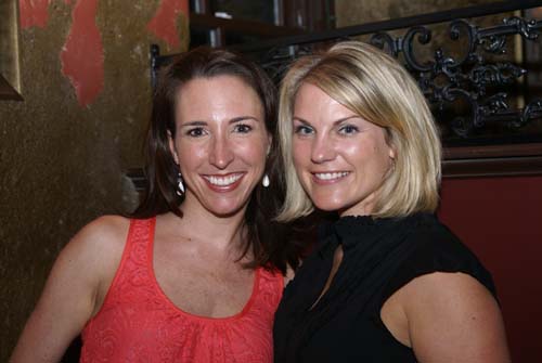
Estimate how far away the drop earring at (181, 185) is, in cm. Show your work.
Edge pixels: (181, 173), (180, 195)
Actual size ≈ 3.3 cm
Size in pixels = √((181 − 180)² + (195 − 173)²) = 22 px
Focal length ≈ 1010 px
Depth = focal length × actual size ÷ size in pixels = 1010 × 3.3 ÷ 22 = 151.5 cm
